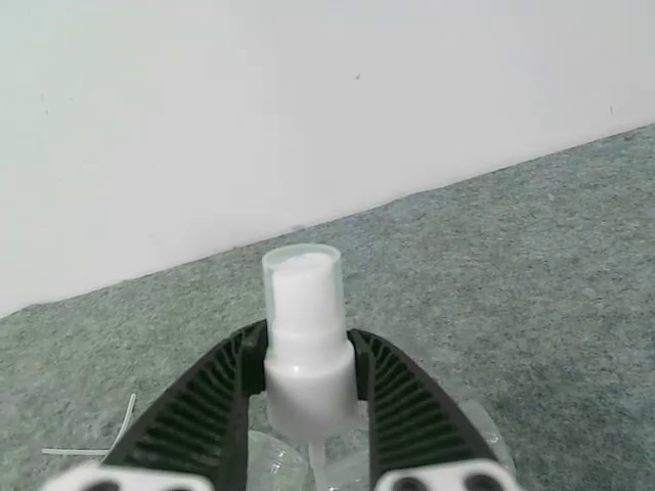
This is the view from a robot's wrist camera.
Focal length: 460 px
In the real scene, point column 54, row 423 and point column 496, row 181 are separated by 37.8 cm, point to point.
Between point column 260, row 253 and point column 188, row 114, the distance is 12.9 cm.
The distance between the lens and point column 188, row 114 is 37.0 cm.
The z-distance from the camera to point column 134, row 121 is 36.7 cm.
